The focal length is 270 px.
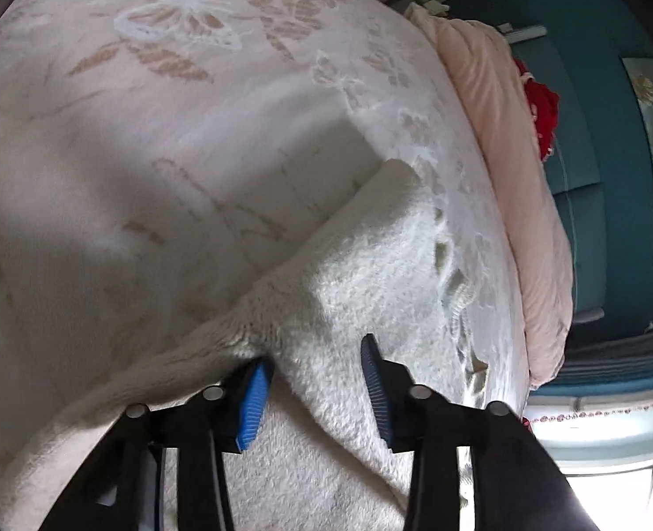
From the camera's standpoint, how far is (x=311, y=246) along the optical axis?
0.13m

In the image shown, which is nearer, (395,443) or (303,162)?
(395,443)

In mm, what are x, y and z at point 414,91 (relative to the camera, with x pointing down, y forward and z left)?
(-242, 305, -125)

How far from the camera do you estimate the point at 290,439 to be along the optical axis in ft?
0.41

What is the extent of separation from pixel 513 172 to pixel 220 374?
0.81 m

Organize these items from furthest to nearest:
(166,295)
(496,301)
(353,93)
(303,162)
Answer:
(496,301)
(353,93)
(303,162)
(166,295)

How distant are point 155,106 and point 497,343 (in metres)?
0.62

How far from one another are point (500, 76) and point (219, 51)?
0.80 metres

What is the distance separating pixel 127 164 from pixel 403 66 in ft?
1.24

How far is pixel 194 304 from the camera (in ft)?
0.33

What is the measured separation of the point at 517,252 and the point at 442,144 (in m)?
0.59

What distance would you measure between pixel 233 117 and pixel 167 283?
88 mm

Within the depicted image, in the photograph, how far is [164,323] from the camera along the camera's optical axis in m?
0.09

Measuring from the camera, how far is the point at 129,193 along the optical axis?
0.08 meters

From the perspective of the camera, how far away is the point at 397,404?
0.07m

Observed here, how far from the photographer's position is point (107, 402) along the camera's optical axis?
0.208 ft

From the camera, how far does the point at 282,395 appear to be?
0.401 feet

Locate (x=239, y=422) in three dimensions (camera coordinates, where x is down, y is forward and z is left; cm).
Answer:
(4.4, 6.4, 2.4)

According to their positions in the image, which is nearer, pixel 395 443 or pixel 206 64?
pixel 395 443

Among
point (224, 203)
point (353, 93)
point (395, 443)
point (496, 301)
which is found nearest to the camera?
point (395, 443)

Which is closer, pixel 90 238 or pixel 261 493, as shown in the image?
pixel 90 238

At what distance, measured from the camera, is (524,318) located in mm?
861

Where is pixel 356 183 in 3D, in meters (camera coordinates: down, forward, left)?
(-0.057, 0.182, -0.021)
